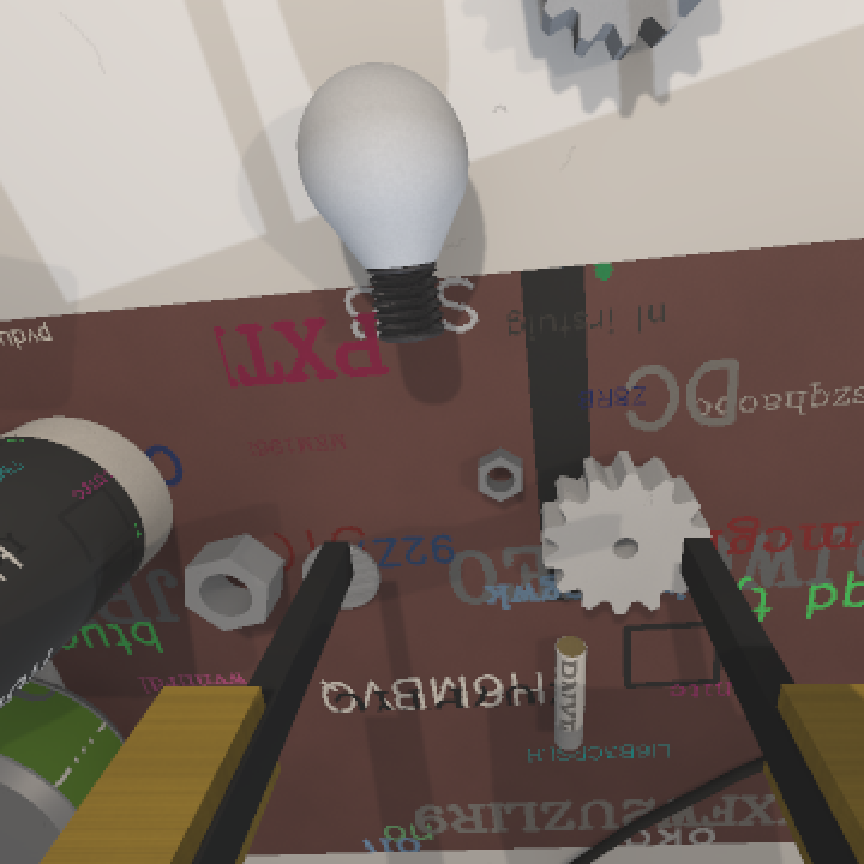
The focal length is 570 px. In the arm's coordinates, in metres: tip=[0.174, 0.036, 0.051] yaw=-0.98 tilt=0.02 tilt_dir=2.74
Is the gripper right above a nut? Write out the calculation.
Nut: at (495, 486)
Going straight down, the gripper lands at: (515, 488)
Error right in the picture ≈ -0.006 m
Error up in the picture ≈ 0.003 m
Picture right, in the arm's axes = (cos(yaw), sin(yaw)) = (cos(-0.98), sin(-0.98)) = (0.557, -0.830)
Picture up, in the arm's axes = (-sin(yaw), cos(yaw)) = (0.830, 0.557)
Move = error right × picture right + error up × picture up = -0.006 × (0.557, -0.830) + 0.003 × (0.830, 0.557) = (-0.001, 0.007) m
Target = tip + move = (0.174, 0.036) + (-0.001, 0.007) = (0.173, 0.043) m
Distance to move = √((-0.001)² + 0.007²) = 0.007 m
Lined up (within 0.02 m)? 0.007 < 0.02, so yes
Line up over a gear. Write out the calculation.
Gear: at (618, 517)
Going straight down, the gripper lands at: (515, 488)
Error right in the picture ≈ 0.029 m
Error up in the picture ≈ -0.001 m
Picture right, in the arm's axes = (cos(yaw), sin(yaw)) = (cos(-0.98), sin(-0.98)) = (0.557, -0.830)
Picture up, in the arm's axes = (-sin(yaw), cos(yaw)) = (0.830, 0.557)
Move = error right × picture right + error up × picture up = 0.029 × (0.557, -0.830) + (-0.001) × (0.830, 0.557) = (0.015, -0.025) m
Target = tip + move = (0.174, 0.036) + (0.015, -0.025) = (0.189, 0.011) m
Distance to move = √(0.015² + (-0.025)²) = 0.029 m
Already lined up (within 0.02 m)? 0.029 ≥ 0.02, so no
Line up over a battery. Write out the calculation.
Battery: at (570, 692)
Going straight down, the gripper lands at: (515, 488)
Error right in the picture ≈ 0.018 m
Error up in the picture ≈ -0.074 m
Picture right, in the arm's axes = (cos(yaw), sin(yaw)) = (cos(-0.98), sin(-0.98)) = (0.557, -0.830)
Picture up, in the arm's axes = (-sin(yaw), cos(yaw)) = (0.830, 0.557)
Move = error right × picture right + error up × picture up = 0.018 × (0.557, -0.830) + (-0.074) × (0.830, 0.557) = (-0.051, -0.056) m
Target = tip + move = (0.174, 0.036) + (-0.051, -0.056) = (0.123, -0.020) m
Distance to move = √((-0.051)² + (-0.056)²) = 0.076 m
Already lined up (within 0.02 m)? 0.076 ≥ 0.02, so no
